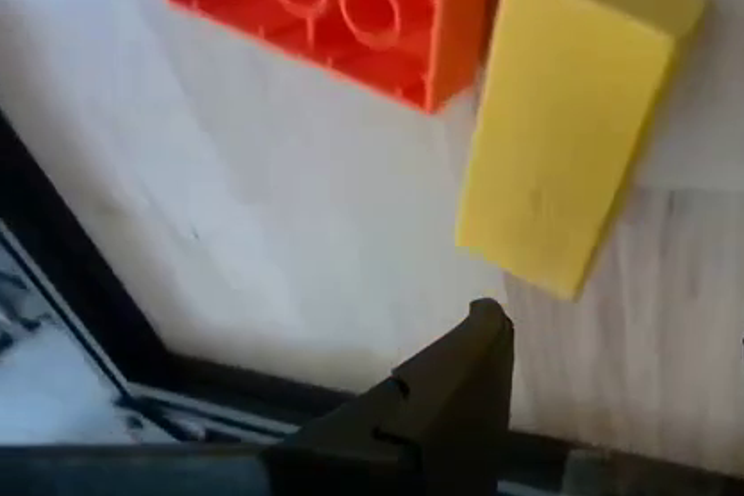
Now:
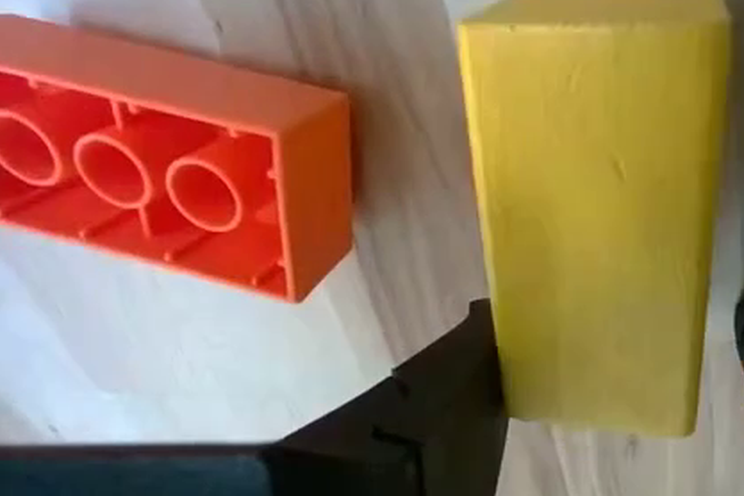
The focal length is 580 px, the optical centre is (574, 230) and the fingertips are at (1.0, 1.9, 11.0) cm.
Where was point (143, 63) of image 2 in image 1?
out of view
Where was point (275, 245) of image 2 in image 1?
[423, 61]
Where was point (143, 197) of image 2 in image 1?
[318, 4]
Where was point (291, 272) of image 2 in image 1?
[431, 87]
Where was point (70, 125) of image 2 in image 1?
out of view
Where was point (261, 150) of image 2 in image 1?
out of view
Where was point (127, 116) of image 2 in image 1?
out of view
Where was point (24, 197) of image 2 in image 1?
out of view
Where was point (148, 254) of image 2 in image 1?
[314, 57]
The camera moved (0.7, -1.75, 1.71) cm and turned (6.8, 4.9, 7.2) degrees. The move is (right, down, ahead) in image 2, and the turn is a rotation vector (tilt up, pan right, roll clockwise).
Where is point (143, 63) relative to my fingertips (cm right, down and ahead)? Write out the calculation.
In image 1: out of view, so can't triangulate
Depth: about 9.5 cm
Right of the camera = (x - centre x) * depth / focal length = (143 - 574) * 9.5 / 580 = -7.1 cm
Down from the camera = (y - centre y) * depth / focal length = (63 - 230) * 9.5 / 580 = -2.7 cm
Offset = (right, down, depth) - fingertips = (-7.1, -2.7, 9.5) - (1.0, 1.9, 11.0) = (-8.1, -4.6, -1.5) cm
If I closed now, would that point be between the fingertips? no
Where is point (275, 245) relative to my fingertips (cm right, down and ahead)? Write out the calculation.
In image 1: (423, 61)
Lens distortion: small
With the camera's turn undone = (423, 61) rotated by (-6.8, -4.9, -7.2) degrees = (357, 153)
Parallax in y = 153 - 245 = -92 px
Pixels from centre = 153 - 230 = -77 px
Depth = (focal length * move down - pixels from centre * move ahead) / parallax = (580 * (-1.75) - (-77) * 1.71) / (-92) = (-1015 - (-131.67)) / (-92) = -883.33 / (-92) = 9.6 cm
Right of the camera = (x - centre x) * depth / focal length = (275 - 574) * 9.6 / 580 = -4.9 cm
Down from the camera = (y - centre y) * depth / focal length = (245 - 230) * 9.6 / 580 = 0.2 cm
Offset = (right, down, depth) - fingertips = (-4.9, 0.2, 9.6) - (1.0, 1.9, 11.0) = (-5.9, -1.7, -1.4) cm
If I closed now, would that point be between the fingertips? no
